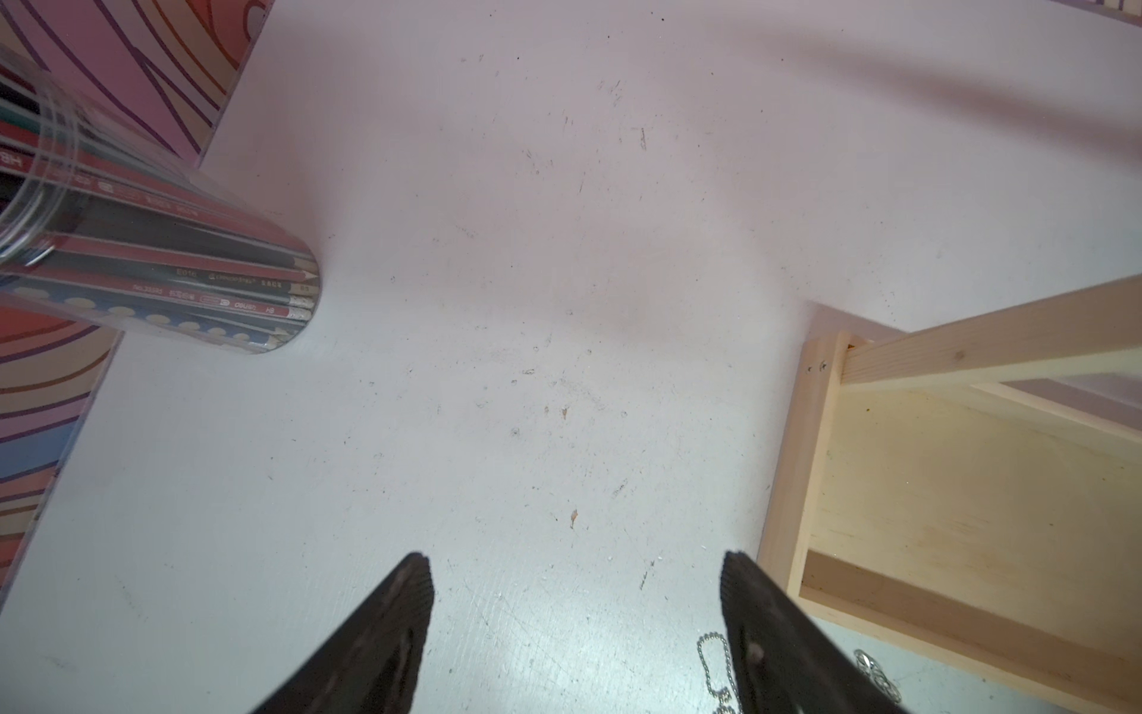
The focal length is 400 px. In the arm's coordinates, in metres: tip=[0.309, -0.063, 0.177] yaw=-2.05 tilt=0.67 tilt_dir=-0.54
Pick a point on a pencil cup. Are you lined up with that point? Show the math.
Pencil cup: pixel (132, 249)
Spot straight below the gripper: (560, 490)
Error right in the image ≈ -0.181 m
Error up in the image ≈ 0.104 m
Image right, in the arm's axes = (cos(yaw), sin(yaw)) = (cos(-2.05), sin(-2.05)) = (-0.461, -0.887)
Image up, in the arm's axes = (-sin(yaw), cos(yaw)) = (0.887, -0.461)
Move = error right · image right + error up · image up = -0.181 · (-0.461, -0.887) + 0.104 · (0.887, -0.461) = (0.176, 0.113) m
Target = tip + move = (0.309, -0.063) + (0.176, 0.113) = (0.485, 0.050) m
Length of the move = √(0.176² + 0.113²) = 0.209 m
Lined up (within 0.02 m)? 0.209 ≥ 0.02, so no
